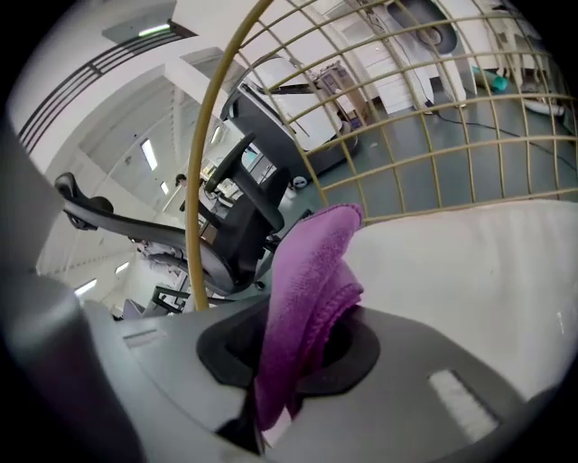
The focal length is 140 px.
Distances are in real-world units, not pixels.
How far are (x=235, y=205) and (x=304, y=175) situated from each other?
708mm

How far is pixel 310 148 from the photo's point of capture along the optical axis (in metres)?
0.973

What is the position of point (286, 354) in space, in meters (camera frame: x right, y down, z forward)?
(-0.003, 0.069, 0.061)

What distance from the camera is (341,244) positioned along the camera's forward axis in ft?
0.237

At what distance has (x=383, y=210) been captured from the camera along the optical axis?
0.594m

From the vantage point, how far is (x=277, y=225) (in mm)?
446

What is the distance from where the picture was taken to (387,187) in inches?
24.96

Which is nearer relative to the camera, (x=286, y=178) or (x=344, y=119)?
(x=286, y=178)

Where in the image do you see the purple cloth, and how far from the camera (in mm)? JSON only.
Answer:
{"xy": [312, 263], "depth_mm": 67}

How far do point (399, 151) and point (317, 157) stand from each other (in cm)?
60.7

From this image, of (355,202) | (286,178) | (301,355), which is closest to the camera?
(301,355)

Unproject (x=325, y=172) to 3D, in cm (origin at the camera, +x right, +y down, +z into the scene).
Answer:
(29.0, -52.1, 113.6)

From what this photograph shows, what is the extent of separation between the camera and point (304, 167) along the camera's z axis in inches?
44.57

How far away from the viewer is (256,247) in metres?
0.433

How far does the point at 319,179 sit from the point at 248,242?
0.959 metres

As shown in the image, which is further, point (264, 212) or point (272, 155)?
point (272, 155)

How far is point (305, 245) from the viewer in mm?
77

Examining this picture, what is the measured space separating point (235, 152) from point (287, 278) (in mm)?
378
